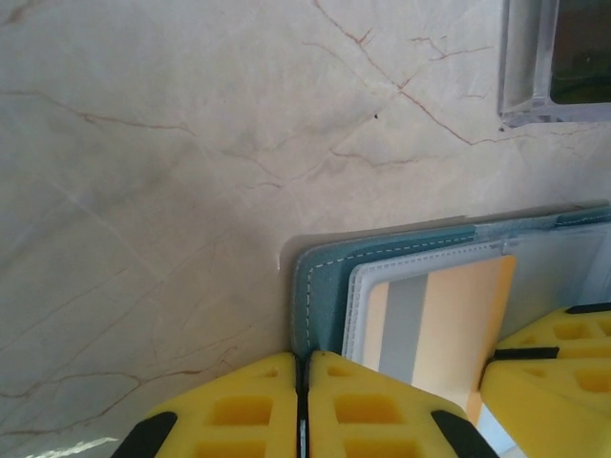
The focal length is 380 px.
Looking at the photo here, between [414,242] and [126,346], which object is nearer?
[126,346]

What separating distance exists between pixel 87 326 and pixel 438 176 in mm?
86

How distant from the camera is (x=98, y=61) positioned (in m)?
0.054

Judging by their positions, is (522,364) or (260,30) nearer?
(260,30)

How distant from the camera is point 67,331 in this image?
6.4 centimetres

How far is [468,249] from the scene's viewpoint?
10.1cm

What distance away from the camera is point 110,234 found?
63 millimetres

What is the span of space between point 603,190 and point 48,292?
18.5 cm

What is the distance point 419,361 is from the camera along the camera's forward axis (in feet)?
0.342

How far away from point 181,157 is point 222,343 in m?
0.041

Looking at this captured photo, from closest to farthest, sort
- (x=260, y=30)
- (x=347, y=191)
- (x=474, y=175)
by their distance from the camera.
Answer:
(x=260, y=30) → (x=347, y=191) → (x=474, y=175)

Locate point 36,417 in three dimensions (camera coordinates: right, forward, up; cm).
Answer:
(-4.7, 6.6, -3.4)

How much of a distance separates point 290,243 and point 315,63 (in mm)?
37

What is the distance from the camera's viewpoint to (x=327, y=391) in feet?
0.225

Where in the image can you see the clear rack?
[555, 57]

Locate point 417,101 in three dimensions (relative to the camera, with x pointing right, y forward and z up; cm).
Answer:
(2.7, 8.6, 3.0)

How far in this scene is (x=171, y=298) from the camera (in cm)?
7.2

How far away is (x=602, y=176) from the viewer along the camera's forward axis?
143mm
